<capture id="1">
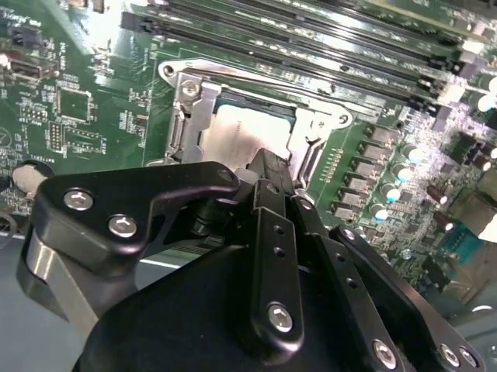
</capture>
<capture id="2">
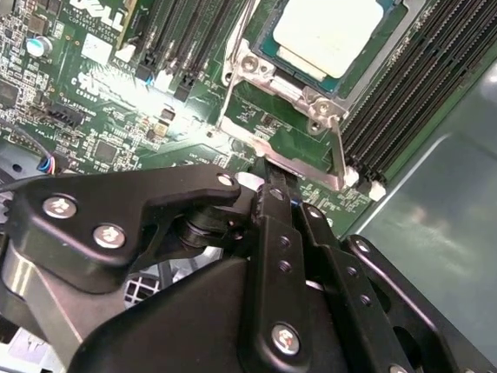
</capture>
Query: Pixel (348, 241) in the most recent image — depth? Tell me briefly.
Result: 120 mm.
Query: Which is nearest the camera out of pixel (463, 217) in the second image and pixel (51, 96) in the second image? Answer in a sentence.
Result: The closer one is pixel (463, 217) in the second image.
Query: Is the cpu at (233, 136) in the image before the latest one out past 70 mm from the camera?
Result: Yes
